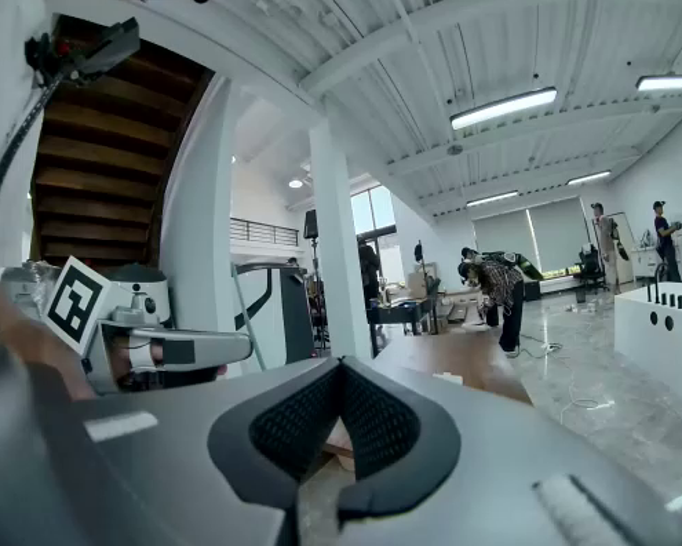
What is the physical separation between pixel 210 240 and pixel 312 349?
1174mm

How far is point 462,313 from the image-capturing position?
4347mm

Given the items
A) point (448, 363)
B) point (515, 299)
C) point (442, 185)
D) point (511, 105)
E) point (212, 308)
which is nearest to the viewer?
point (448, 363)

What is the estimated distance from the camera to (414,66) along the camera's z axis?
1308mm

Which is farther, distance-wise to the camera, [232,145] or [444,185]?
[444,185]

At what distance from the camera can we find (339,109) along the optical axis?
182.3 centimetres

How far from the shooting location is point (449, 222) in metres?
5.524

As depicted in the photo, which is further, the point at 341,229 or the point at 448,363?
the point at 341,229

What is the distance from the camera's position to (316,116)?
160.3cm

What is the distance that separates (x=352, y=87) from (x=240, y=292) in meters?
2.067

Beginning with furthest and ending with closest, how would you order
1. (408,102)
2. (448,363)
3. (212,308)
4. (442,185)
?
(442,185)
(408,102)
(212,308)
(448,363)

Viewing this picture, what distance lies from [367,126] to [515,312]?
284.1 cm

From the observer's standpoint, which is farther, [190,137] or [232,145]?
[190,137]

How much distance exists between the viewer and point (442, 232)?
5.671m

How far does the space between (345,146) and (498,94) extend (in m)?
1.858

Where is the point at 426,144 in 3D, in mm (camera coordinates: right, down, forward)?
(1210, -1797, 2485)

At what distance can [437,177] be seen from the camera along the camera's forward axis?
11.524 ft

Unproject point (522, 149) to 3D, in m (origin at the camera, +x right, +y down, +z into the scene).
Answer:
(3.021, -1.975, 2.417)

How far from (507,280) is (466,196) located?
8.964 feet

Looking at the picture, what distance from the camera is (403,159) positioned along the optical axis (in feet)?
9.322

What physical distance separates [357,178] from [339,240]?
254.71 inches

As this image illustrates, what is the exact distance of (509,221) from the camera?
4323mm

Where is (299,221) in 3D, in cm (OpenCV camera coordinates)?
(-167.1, -207.1, 810.7)
